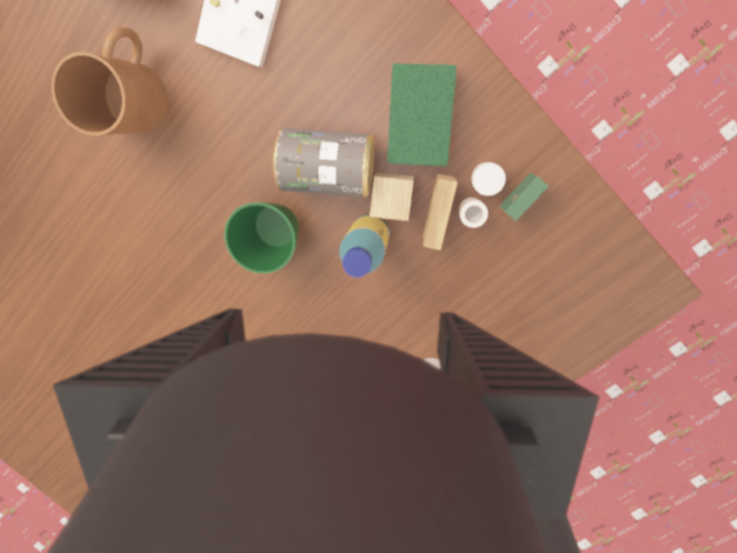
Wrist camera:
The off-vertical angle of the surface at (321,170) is 83 degrees.
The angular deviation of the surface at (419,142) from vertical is 90 degrees.
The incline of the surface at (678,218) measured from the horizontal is 0 degrees.
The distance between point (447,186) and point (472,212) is 6.4 cm.
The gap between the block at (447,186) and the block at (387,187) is 2.4 cm.
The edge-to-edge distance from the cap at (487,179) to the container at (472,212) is 0.8 cm.
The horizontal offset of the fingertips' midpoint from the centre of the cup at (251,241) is 17.9 cm.
